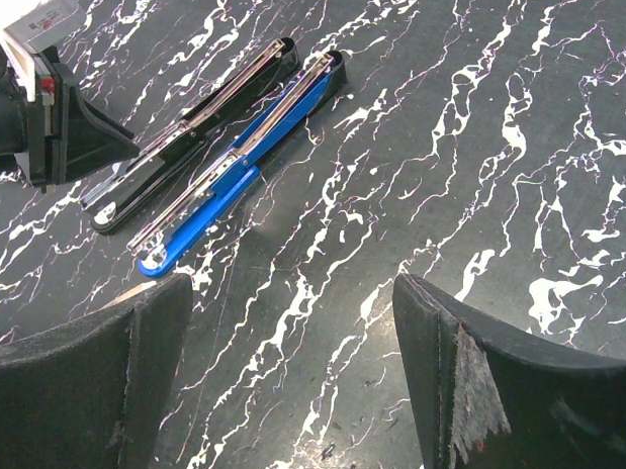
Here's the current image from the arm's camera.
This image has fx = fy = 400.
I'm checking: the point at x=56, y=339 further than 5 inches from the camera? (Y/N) N
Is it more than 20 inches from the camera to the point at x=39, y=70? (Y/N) N
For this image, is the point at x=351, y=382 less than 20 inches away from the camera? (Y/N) Y
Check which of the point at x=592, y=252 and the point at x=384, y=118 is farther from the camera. point at x=384, y=118
